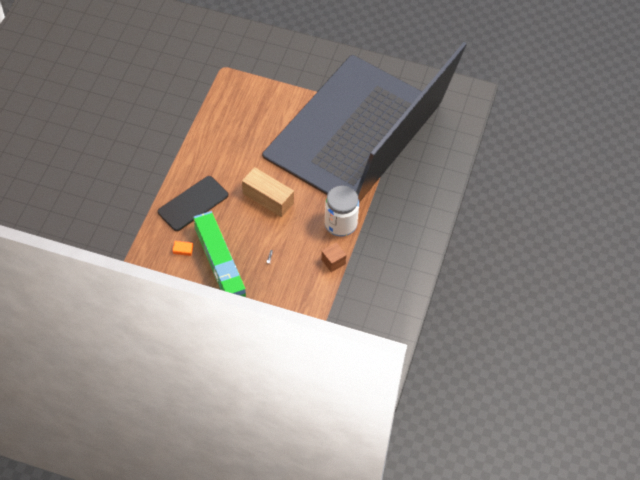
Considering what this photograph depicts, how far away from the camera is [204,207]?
2.545 metres

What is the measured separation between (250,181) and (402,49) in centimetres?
125.8

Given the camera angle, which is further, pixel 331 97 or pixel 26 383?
pixel 331 97

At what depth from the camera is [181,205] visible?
8.353 feet

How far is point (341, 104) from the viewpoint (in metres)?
2.701

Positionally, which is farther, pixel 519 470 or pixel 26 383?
pixel 519 470

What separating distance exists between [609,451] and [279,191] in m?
1.093

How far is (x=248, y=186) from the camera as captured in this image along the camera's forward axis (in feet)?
8.324

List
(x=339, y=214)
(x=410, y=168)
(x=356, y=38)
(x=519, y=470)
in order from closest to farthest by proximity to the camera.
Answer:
(x=339, y=214)
(x=410, y=168)
(x=519, y=470)
(x=356, y=38)

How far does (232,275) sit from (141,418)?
1.116ft

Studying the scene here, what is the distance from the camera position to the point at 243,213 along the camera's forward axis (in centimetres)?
254.9

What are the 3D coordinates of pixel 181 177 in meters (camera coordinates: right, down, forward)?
(-0.298, -0.134, 2.596)

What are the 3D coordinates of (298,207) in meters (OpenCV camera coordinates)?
(-0.046, -0.069, 2.561)

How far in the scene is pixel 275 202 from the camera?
2515mm

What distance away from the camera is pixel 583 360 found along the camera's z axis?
3.084 m

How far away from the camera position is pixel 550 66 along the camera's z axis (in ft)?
11.875

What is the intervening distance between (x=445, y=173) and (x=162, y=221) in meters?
0.619

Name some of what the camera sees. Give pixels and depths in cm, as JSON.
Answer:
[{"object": "box", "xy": [218, 254], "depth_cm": 243.9}]
